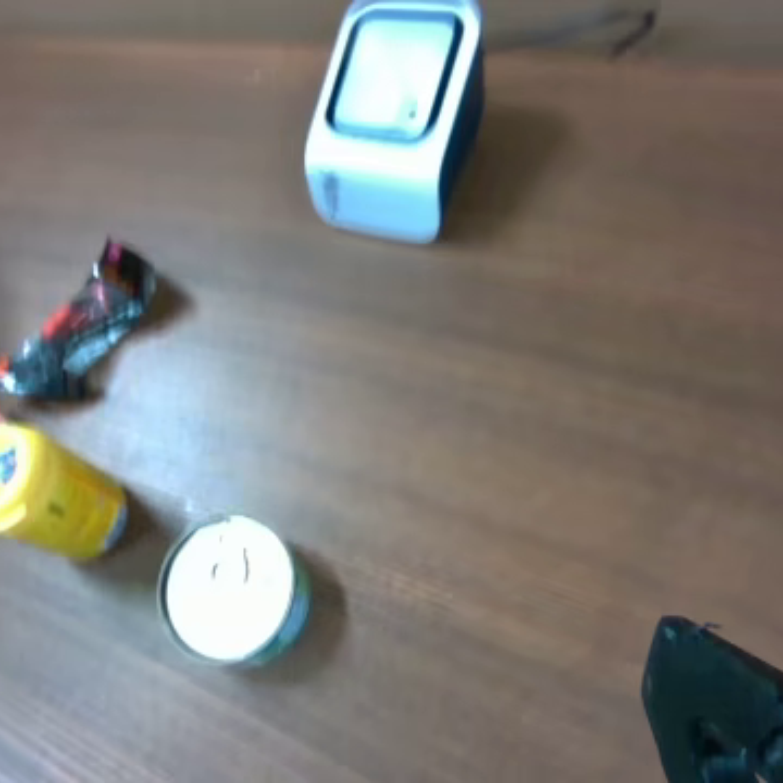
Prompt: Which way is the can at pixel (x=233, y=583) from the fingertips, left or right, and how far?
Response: About 3.8 cm left.

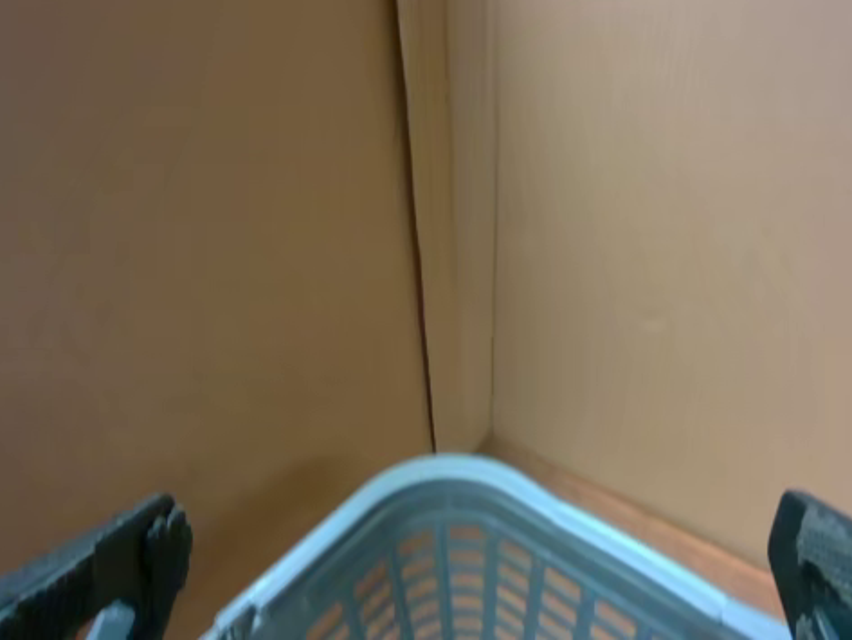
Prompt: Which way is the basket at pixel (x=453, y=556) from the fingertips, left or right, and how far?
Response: About 1.8 cm left.

